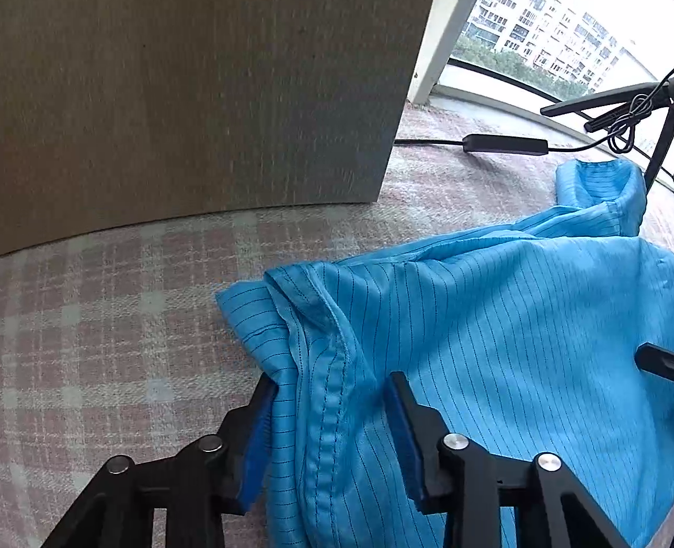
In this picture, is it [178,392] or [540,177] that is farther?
[540,177]

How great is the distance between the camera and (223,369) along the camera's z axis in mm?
121

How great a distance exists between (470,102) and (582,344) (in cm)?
25.3

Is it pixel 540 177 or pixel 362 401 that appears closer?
pixel 362 401

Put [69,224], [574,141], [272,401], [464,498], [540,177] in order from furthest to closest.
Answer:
[574,141], [540,177], [69,224], [272,401], [464,498]

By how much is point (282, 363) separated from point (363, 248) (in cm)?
7.8

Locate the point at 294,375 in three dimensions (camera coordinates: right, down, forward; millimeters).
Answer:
(-15, 34, 105)

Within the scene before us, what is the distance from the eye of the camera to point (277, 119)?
0.404 feet

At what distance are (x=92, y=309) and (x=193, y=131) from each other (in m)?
0.093

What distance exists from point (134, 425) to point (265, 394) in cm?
6.4

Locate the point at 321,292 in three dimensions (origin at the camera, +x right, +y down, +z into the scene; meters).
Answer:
(-0.005, 0.006, 0.112)

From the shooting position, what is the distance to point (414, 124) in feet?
0.736

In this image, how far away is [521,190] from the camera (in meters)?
0.222

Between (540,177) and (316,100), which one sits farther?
(540,177)

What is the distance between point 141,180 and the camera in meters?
0.127

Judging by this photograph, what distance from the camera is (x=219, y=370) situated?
4.74 inches

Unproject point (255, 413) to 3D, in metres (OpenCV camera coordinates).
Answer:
(-0.024, 0.041, 0.085)

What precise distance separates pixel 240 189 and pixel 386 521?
15.5 cm

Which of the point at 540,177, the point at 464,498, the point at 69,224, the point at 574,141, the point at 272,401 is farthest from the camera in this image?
the point at 574,141

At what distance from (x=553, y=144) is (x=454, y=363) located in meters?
0.323

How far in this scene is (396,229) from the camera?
0.173 meters

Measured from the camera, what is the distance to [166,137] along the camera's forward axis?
114mm

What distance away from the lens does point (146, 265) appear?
0.438 ft
